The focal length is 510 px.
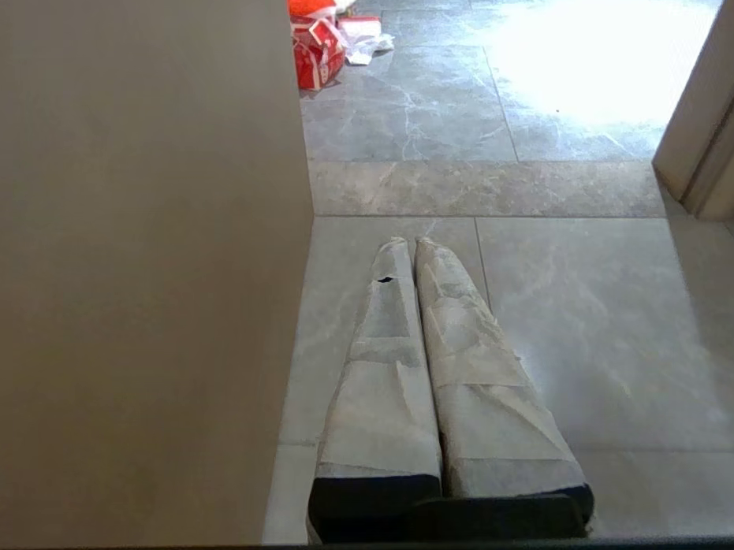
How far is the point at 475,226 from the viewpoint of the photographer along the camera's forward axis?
127.0 cm

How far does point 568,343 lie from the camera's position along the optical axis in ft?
3.327

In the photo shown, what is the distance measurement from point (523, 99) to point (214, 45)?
1411 mm

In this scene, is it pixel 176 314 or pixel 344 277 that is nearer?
pixel 176 314

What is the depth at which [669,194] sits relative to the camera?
1.348 m

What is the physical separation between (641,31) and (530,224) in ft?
4.679

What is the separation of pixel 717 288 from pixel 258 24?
106.3cm

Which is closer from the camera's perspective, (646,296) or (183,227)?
(183,227)

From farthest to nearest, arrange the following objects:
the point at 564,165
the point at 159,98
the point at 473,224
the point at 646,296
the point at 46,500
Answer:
the point at 564,165 → the point at 473,224 → the point at 646,296 → the point at 159,98 → the point at 46,500

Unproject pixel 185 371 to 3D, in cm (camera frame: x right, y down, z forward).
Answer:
(-16.5, 8.8, 46.4)

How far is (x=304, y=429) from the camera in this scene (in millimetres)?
894

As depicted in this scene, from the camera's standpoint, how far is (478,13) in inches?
91.10

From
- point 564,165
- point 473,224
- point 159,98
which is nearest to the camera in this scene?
point 159,98

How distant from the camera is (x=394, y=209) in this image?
132.2cm

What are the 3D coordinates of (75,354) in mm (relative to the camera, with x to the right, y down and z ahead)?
(-168, 46, 294)

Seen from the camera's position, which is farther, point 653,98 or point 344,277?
point 653,98

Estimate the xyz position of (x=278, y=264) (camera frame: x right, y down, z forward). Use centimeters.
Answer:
(-15.3, -1.8, 88.9)

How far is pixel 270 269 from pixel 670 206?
3.486ft

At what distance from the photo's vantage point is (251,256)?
693 millimetres

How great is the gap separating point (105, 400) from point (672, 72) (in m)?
2.154

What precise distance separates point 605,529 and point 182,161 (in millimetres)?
776

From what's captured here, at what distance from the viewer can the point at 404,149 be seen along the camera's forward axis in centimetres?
152.2

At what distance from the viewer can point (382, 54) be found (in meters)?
2.017
